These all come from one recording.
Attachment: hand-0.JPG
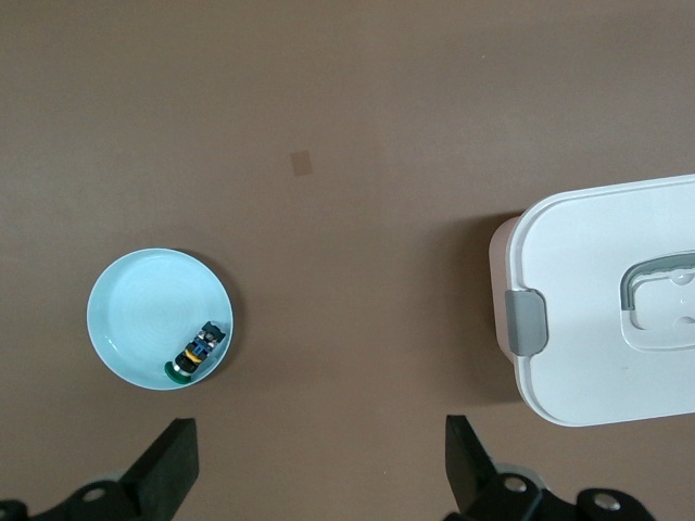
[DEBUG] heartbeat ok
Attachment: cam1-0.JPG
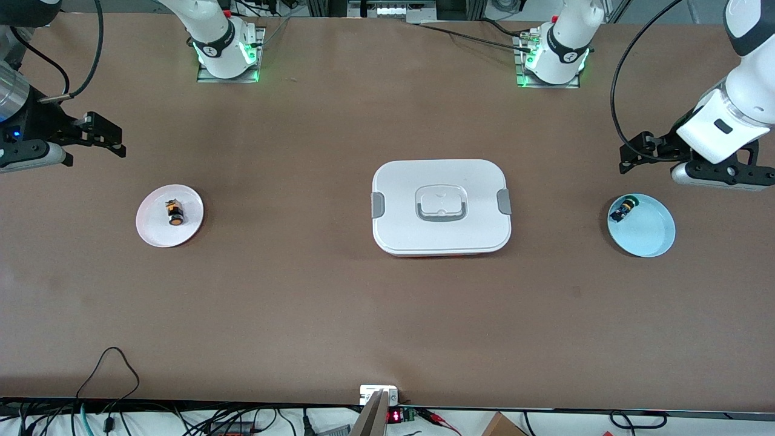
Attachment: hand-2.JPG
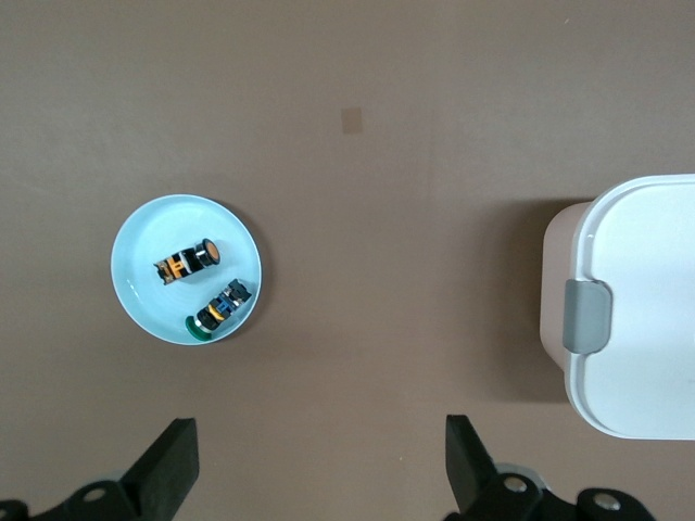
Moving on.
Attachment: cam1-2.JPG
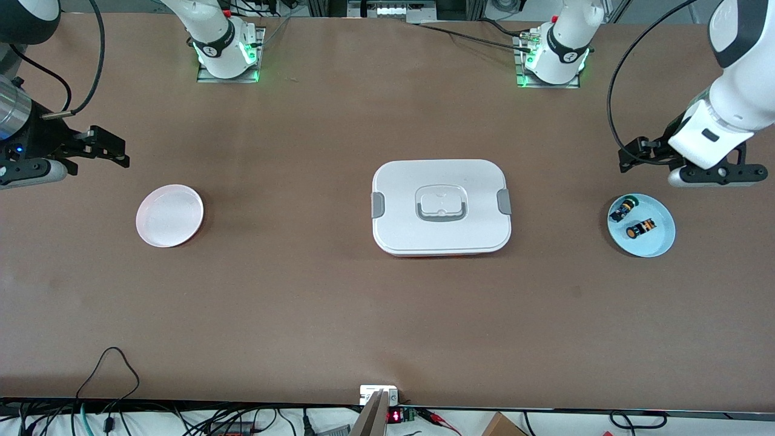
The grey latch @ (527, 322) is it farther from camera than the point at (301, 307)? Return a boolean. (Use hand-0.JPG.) False
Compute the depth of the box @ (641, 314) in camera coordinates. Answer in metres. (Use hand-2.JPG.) Roughly 0.358 m
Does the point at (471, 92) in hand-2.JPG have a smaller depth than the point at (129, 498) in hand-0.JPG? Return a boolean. False
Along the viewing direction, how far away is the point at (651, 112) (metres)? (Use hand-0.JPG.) Roughly 0.537 m
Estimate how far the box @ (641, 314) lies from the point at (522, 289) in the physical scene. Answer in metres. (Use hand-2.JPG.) Roughly 0.162 m
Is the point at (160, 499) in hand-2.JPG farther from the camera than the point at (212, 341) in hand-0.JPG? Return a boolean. False
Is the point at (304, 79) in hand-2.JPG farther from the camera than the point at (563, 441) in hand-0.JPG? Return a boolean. False
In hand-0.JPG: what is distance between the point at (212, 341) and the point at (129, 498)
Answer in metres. Roughly 0.434 m
